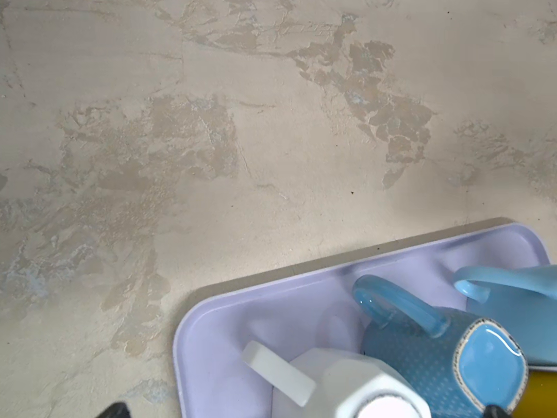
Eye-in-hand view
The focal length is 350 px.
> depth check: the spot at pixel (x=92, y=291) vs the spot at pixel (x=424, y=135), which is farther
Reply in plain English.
Between the spot at pixel (x=92, y=291) and the spot at pixel (x=424, y=135), the more distant from the lens is the spot at pixel (x=424, y=135).
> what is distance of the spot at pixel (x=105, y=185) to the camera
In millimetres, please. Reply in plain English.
The z-distance from the camera to the spot at pixel (x=105, y=185) is 294 mm.
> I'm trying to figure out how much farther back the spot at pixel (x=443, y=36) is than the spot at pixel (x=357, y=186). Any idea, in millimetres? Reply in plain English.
The depth offset of the spot at pixel (x=443, y=36) relative to the spot at pixel (x=357, y=186) is 89 mm.
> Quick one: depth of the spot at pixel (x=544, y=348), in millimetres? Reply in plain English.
The camera is separated from the spot at pixel (x=544, y=348) by 257 mm.
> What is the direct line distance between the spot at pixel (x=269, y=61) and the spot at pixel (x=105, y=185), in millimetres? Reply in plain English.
The 3D distance between the spot at pixel (x=269, y=61) and the spot at pixel (x=105, y=185) comes to 190 mm.
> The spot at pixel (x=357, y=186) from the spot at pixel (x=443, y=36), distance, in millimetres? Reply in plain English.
distance from the spot at pixel (x=357, y=186) to the spot at pixel (x=443, y=36) is roughly 239 mm
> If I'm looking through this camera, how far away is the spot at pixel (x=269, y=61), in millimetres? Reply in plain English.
The z-distance from the camera to the spot at pixel (x=269, y=61) is 362 mm.
